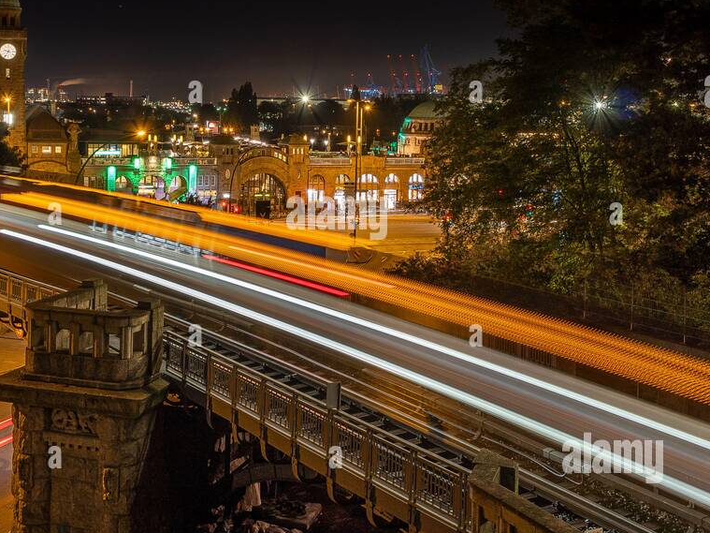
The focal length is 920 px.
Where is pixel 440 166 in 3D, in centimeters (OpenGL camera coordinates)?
(266, 314, -2883)

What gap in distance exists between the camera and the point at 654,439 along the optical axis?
40.9 ft

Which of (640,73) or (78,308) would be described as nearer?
(78,308)

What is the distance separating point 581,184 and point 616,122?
2358 mm

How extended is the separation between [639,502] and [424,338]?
7.55 metres

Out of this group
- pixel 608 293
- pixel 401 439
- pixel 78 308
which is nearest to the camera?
pixel 401 439

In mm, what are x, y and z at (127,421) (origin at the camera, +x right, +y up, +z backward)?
(-3703, -2513, -14911)

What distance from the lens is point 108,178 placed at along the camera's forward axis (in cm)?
6424

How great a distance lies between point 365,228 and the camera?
199 ft

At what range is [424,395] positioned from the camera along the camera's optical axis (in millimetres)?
13970

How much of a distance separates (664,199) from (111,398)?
41.1ft

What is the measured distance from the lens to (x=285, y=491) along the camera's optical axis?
22.8 m

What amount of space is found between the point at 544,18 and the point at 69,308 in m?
17.5

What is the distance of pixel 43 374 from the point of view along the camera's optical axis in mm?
15250

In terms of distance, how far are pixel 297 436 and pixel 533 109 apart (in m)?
15.3

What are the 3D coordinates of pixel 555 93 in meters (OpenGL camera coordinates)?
(5.63, 4.87, -25.94)

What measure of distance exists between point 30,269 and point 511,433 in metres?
16.3

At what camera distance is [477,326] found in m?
17.7

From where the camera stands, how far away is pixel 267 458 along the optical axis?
622 inches

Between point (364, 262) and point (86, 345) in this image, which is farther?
point (364, 262)

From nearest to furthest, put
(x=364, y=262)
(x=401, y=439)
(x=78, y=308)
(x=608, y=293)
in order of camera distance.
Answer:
(x=401, y=439), (x=78, y=308), (x=608, y=293), (x=364, y=262)

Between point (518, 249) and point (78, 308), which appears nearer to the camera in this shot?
point (78, 308)

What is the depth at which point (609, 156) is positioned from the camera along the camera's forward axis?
22.7 metres
